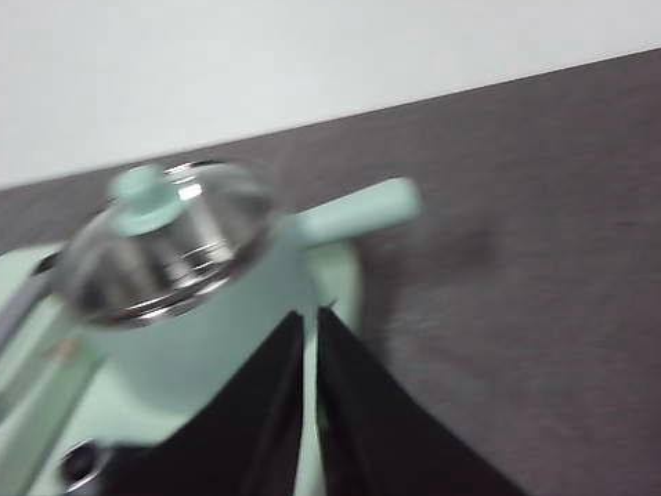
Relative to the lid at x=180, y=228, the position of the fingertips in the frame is lower.
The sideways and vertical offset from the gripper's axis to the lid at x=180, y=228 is 8 cm left and 10 cm down.
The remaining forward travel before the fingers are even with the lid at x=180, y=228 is 26 cm.
